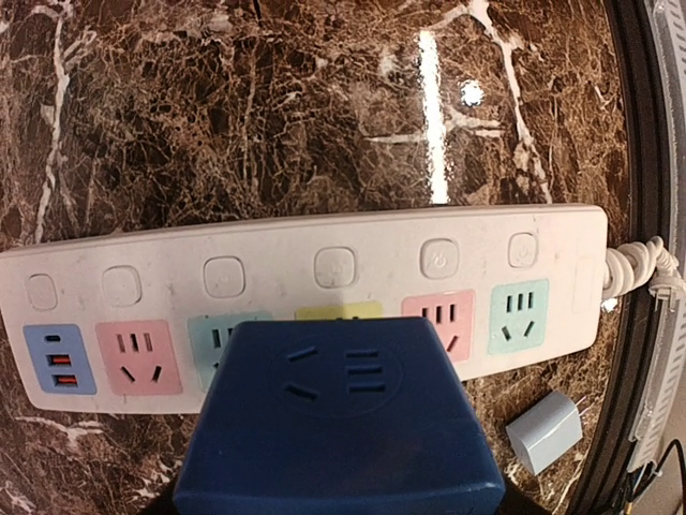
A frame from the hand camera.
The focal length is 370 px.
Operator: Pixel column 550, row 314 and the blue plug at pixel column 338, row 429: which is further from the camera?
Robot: pixel column 550, row 314
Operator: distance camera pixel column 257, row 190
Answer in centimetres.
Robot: 15.7
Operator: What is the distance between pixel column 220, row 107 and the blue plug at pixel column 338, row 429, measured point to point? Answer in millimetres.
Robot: 139
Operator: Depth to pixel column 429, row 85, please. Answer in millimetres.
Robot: 159
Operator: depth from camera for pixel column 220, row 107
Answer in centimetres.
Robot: 14.8
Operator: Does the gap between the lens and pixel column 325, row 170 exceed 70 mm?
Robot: yes
